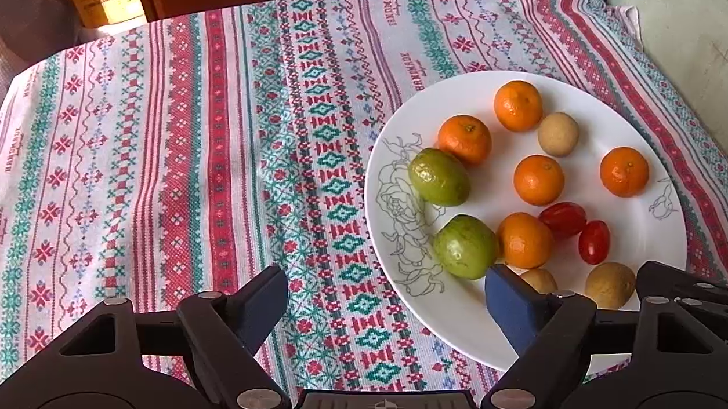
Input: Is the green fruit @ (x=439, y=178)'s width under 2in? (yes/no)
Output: yes
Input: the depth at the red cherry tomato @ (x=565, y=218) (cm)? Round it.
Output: about 22cm
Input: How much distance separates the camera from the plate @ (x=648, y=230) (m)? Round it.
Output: about 0.24m
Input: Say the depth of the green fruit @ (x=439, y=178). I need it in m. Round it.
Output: about 0.23m
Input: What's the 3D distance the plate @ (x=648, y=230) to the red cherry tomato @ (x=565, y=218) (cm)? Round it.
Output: about 7cm
